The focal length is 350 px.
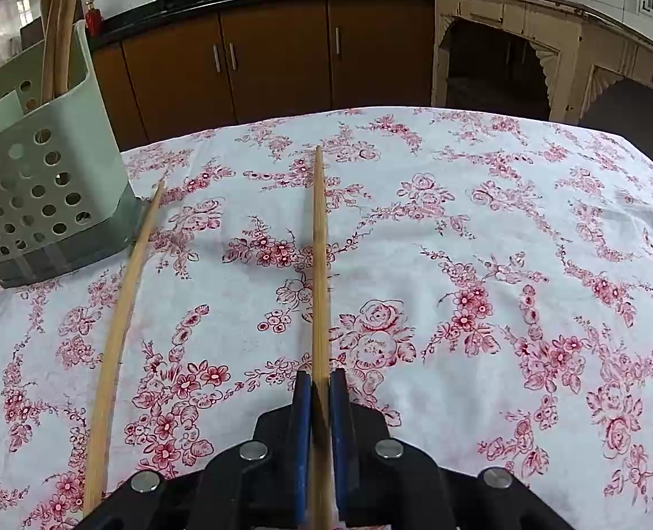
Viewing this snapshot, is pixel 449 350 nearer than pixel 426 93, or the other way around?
pixel 449 350

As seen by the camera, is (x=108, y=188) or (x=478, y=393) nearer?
(x=478, y=393)

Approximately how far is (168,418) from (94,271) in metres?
0.118

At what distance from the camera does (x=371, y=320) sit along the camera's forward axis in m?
0.149

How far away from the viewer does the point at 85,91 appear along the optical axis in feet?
0.470

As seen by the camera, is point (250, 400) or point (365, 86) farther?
point (365, 86)

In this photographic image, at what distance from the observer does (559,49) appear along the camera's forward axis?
1.651 feet

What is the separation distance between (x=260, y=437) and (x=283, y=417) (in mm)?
11

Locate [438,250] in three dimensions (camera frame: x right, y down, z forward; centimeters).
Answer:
(5.9, -0.8, 17.9)

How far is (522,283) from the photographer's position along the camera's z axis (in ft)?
0.527

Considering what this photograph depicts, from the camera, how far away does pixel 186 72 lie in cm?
108.9

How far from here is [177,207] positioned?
0.724 feet

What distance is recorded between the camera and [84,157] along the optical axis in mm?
152

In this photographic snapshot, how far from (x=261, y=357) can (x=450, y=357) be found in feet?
0.256

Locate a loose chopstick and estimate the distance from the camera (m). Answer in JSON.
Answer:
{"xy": [117, 335], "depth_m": 0.146}

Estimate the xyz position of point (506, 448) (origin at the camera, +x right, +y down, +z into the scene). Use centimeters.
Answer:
(6.7, 6.6, 10.4)

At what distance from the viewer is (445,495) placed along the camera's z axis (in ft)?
0.193

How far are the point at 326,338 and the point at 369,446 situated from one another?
0.209 feet
